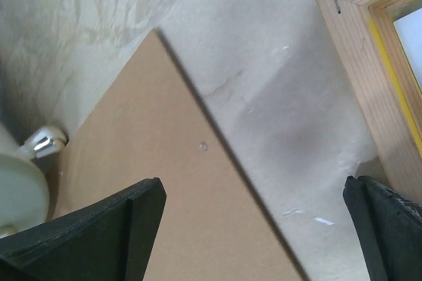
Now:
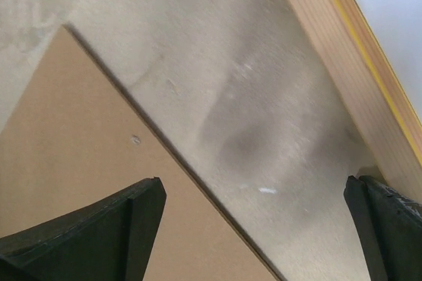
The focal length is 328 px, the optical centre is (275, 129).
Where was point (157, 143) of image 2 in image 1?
[222, 153]
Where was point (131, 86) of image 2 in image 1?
[206, 96]
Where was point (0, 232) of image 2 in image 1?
[77, 199]
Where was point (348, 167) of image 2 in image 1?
hidden
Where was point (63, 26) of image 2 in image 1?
[153, 30]
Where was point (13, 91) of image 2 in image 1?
[103, 80]
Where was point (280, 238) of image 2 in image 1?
[329, 270]
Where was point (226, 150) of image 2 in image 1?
[289, 174]
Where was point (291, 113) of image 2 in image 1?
[361, 152]
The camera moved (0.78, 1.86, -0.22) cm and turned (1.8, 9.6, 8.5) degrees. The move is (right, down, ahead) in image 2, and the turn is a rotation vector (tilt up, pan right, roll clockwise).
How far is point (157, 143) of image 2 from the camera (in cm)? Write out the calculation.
Same point in image 1: (222, 153)
Lens distortion: small
With the camera's turn undone = (222, 153) rotated by (-1.8, -9.6, -8.5) degrees = (169, 177)
Shift in y = 177 − 143 = 34 px
Pixels from centre = 177 − 129 = 48 px
Depth = (focal length × move down − pixels from centre × move ahead) ÷ shift = (328 × 1.86 − 48 × (-0.22)) ÷ 34 = (610.08 − (-10.56)) ÷ 34 = 620.64 ÷ 34 = 18.3 cm
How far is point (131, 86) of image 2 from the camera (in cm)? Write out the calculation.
Same point in image 1: (206, 96)
Lens distortion: small
With the camera's turn undone = (206, 96) rotated by (-1.8, -9.6, -8.5) degrees = (143, 120)
Shift in y = 120 − 86 = 34 px
Pixels from centre = 120 − 129 = -9 px
Depth = (focal length × move down − pixels from centre × move ahead) ÷ shift = (328 × 1.86 − (-9) × (-0.22)) ÷ 34 = (610.08 − 1.98) ÷ 34 = 608.1 ÷ 34 = 17.9 cm
